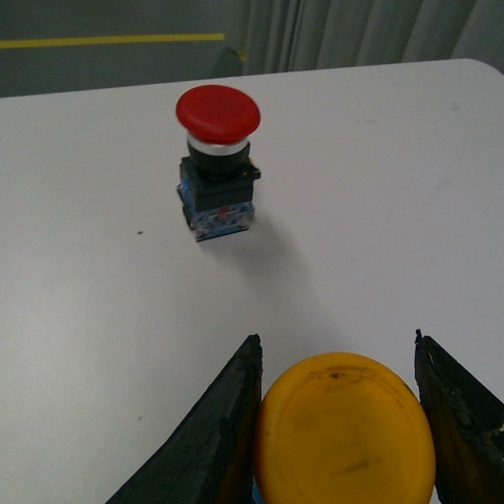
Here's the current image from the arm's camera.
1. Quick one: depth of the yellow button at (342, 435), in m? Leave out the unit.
0.079
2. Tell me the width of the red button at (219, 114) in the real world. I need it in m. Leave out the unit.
0.037
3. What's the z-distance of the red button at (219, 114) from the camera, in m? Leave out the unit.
0.186
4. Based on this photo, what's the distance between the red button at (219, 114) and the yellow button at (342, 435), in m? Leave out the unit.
0.151
